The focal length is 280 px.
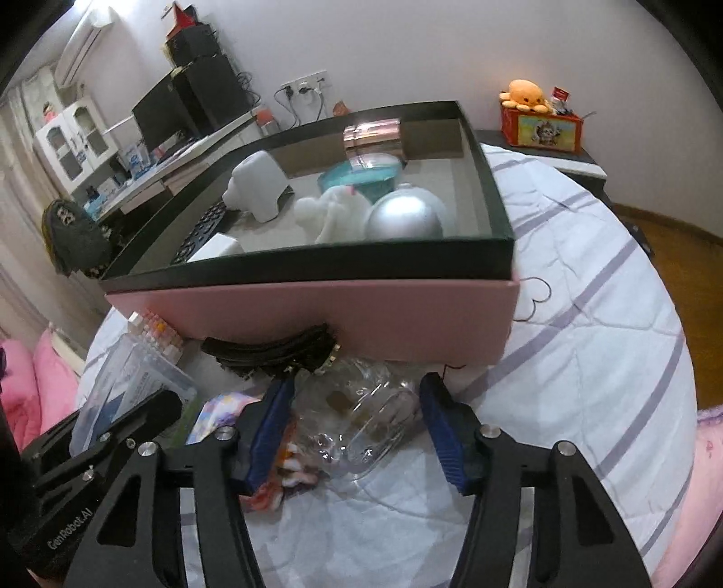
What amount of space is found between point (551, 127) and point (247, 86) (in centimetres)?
138.1

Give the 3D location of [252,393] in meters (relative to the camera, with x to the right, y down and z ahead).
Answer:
(-0.055, 0.044, 0.136)

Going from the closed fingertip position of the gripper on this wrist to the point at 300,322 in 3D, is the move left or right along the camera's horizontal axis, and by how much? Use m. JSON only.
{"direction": "left", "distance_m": 0.023}

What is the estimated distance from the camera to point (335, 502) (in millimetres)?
95

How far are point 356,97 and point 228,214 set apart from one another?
1.166m

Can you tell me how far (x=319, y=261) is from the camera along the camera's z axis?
3.22 inches

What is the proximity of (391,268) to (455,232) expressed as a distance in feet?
0.147

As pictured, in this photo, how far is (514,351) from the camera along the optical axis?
4.41 inches

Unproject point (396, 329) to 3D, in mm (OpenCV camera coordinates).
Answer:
(14, 7, 97)

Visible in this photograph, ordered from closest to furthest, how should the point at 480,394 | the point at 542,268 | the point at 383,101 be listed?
the point at 480,394 → the point at 542,268 → the point at 383,101

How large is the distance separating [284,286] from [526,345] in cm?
10.8

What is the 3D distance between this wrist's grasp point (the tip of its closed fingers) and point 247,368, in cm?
5.9

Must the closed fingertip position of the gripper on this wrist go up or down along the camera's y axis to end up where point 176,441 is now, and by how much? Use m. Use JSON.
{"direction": "down", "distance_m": 0.035}

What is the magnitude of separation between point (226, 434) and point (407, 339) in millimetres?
71

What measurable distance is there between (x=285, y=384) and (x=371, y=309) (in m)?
0.047

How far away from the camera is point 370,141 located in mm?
214

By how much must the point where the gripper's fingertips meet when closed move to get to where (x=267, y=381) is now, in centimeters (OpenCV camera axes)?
(-4.8, 0.1, 0.8)

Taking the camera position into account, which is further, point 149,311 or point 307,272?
point 149,311

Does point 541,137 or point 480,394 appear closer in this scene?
point 480,394

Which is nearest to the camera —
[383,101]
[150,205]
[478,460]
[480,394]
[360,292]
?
[478,460]

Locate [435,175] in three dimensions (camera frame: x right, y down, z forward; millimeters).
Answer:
(67, -113, 209)

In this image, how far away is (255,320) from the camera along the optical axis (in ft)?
0.378

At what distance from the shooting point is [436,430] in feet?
0.290

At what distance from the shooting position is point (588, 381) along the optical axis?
0.294 feet

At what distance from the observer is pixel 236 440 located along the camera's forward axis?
0.072 meters

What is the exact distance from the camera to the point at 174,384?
0.390 ft

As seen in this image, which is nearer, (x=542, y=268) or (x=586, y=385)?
(x=586, y=385)
